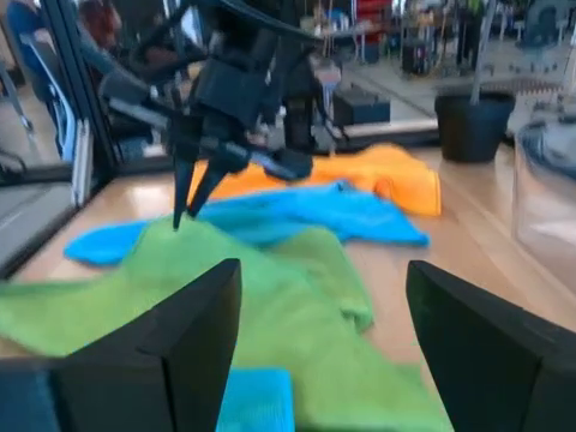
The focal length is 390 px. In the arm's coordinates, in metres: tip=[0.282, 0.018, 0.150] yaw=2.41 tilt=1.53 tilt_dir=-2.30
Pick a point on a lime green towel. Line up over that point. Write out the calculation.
Lime green towel: pixel (307, 312)
Going straight down, the gripper lands: below the image
Error right in the image: about -0.017 m
Error up in the image: about 0.180 m
Image right, in the arm's axes = (cos(yaw), sin(yaw)) = (cos(2.41), sin(2.41)) = (-0.744, 0.668)
Image up, in the arm's axes = (-sin(yaw), cos(yaw)) = (-0.668, -0.744)
Move = error right * image right + error up * image up = -0.017 * (-0.744, 0.668) + 0.180 * (-0.668, -0.744) = (-0.108, -0.145) m
New position = tip + move = (0.282, 0.018) + (-0.108, -0.145) = (0.174, -0.127) m
Length of the move = sqrt((-0.108)^2 + (-0.145)^2) = 0.181 m
Already lined up (within 0.02 m)? 0.181 >= 0.02, so no
